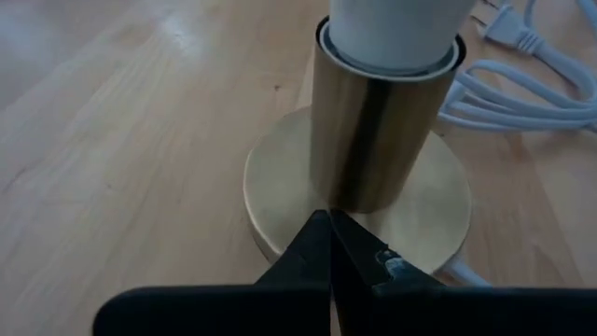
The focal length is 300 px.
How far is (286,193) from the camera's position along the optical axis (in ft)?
0.375

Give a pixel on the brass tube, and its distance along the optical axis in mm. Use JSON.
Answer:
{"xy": [374, 190], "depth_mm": 99}

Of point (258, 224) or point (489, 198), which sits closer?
point (258, 224)

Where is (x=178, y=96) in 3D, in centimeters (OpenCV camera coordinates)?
(-8.0, -4.9, 19.8)

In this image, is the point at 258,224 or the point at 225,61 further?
the point at 225,61

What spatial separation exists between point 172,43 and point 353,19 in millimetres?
222

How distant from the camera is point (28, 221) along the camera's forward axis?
0.449 ft

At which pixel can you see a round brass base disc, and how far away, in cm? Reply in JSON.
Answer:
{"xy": [279, 187], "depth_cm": 11.6}

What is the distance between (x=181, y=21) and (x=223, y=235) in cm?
22.2

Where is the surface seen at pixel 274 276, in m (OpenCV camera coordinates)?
(-0.005, 0.021, 0.061)

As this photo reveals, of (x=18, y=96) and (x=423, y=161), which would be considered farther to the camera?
(x=18, y=96)

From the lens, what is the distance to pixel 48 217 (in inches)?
5.44

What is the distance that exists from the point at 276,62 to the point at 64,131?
14.3cm

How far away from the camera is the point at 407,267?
66mm

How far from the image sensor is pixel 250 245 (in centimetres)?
12.9

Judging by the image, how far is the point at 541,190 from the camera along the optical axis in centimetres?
15.2

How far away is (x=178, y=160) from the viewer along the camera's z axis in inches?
6.40

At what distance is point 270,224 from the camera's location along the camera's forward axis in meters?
0.108

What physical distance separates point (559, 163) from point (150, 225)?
214 millimetres
